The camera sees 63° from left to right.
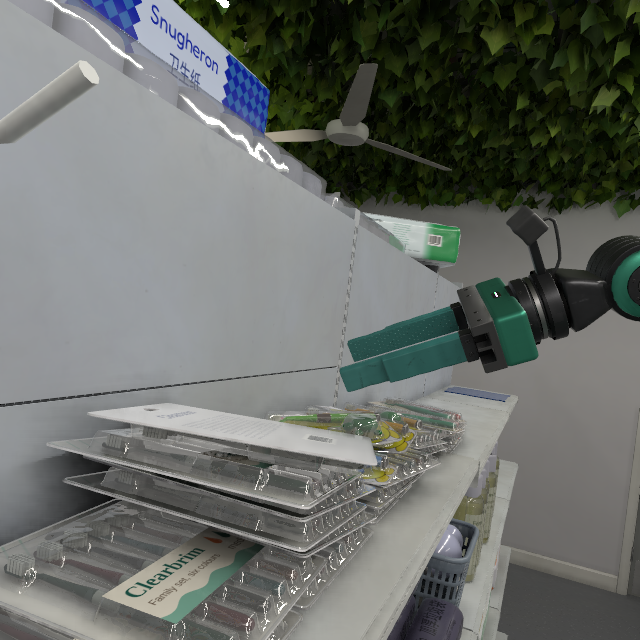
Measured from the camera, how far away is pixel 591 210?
330.6 centimetres

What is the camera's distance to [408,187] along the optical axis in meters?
3.730

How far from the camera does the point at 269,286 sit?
79.7 cm

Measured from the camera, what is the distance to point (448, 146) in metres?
2.943

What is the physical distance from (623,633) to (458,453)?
246.4cm

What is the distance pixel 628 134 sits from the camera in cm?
248.3

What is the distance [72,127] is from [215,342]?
1.029 feet

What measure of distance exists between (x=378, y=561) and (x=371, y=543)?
4.0 cm

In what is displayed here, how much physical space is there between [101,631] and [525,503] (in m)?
3.541

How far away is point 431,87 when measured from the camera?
7.603 feet

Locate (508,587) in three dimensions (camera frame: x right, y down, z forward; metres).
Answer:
(1.106, 1.570, 3.065)

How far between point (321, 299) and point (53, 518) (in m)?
0.602

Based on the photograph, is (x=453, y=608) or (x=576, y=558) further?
(x=576, y=558)

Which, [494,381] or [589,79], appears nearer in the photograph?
[589,79]

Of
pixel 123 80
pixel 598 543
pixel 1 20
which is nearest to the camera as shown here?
pixel 1 20

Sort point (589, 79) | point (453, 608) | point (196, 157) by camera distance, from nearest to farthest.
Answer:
point (196, 157)
point (453, 608)
point (589, 79)

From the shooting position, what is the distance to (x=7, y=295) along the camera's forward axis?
1.365ft

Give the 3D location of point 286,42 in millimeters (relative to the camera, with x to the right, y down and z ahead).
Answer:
(-126, -1048, 1971)

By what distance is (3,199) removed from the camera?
1.326ft

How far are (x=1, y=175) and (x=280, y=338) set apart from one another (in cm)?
50.4

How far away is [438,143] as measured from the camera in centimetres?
314.6

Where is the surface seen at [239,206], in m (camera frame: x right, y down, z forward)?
(-0.108, -0.152, 0.699)

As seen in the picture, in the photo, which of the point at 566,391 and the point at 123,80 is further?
the point at 566,391
